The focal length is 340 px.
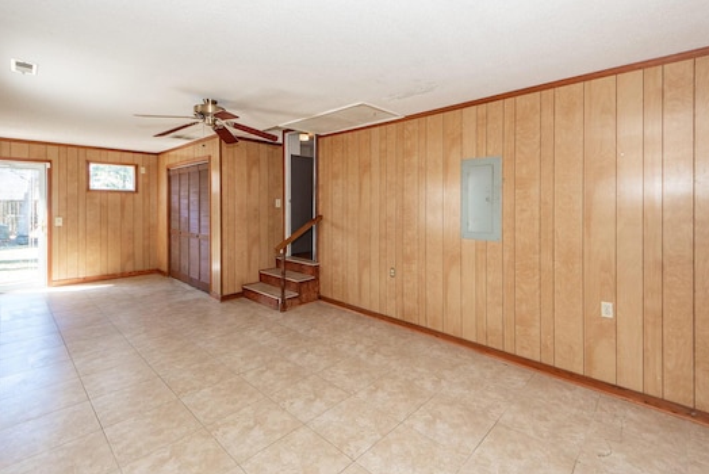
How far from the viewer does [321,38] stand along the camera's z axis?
2161 mm

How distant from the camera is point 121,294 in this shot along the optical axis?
5.57 metres

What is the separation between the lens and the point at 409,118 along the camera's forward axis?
154 inches

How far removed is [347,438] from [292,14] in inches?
99.6

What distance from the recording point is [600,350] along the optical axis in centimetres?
270

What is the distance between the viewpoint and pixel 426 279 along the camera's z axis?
390 cm

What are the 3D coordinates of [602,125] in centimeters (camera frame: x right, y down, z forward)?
(196, -88, 260)

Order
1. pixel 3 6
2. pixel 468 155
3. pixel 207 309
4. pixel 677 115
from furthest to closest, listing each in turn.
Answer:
pixel 207 309 > pixel 468 155 > pixel 677 115 > pixel 3 6

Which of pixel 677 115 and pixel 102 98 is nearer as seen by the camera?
pixel 677 115

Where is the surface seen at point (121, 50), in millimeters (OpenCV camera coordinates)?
(-1598, -1285, 2374)

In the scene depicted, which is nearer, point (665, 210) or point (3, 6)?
point (3, 6)

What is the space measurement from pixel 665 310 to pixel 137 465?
139 inches

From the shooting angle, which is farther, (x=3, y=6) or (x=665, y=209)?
(x=665, y=209)

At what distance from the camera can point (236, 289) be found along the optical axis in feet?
17.6

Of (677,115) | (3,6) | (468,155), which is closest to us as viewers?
(3,6)

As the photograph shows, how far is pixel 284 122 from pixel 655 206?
3.89 meters

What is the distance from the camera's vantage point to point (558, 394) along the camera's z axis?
2.65m

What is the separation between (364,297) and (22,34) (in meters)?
3.88

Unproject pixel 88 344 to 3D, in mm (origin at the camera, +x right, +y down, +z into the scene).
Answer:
(-2666, 1072, 3610)

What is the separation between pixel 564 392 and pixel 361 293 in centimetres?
253

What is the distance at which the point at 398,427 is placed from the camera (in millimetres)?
2286

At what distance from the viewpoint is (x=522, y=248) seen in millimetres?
3091

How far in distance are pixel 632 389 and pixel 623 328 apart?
0.45 m
